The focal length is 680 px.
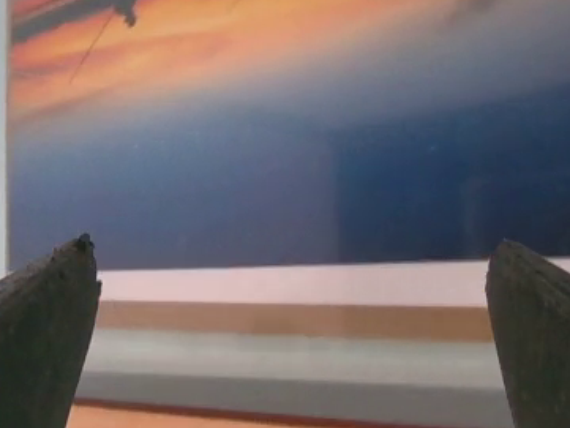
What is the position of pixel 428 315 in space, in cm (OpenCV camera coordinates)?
(5.5, 3.8, 26.3)

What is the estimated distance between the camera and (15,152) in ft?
1.476

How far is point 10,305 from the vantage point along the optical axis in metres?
0.107

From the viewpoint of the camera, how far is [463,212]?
0.255 m

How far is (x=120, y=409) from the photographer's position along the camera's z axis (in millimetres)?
357

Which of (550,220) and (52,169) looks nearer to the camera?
(550,220)

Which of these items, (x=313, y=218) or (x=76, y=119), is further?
(x=76, y=119)

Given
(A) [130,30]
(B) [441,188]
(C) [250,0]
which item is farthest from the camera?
(A) [130,30]

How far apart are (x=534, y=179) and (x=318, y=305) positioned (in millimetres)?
106

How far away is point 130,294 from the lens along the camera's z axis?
371mm

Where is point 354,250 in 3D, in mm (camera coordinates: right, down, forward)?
(29, 15, 283)

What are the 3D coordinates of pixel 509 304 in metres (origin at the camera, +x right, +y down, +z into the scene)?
(0.045, 0.018, 0.136)

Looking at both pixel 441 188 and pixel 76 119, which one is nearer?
pixel 441 188

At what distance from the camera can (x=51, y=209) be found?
42.0 cm

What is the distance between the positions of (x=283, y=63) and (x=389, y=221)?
0.091 m

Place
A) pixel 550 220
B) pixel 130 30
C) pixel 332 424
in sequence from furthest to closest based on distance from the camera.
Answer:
pixel 130 30 > pixel 332 424 > pixel 550 220

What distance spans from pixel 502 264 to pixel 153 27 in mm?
280

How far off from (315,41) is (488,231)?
11.5cm

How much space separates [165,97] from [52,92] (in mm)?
105

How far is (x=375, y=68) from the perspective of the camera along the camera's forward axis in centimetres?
28.0

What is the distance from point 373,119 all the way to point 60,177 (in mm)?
220

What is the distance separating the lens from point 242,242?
12.68 inches

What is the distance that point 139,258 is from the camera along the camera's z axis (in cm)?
36.7
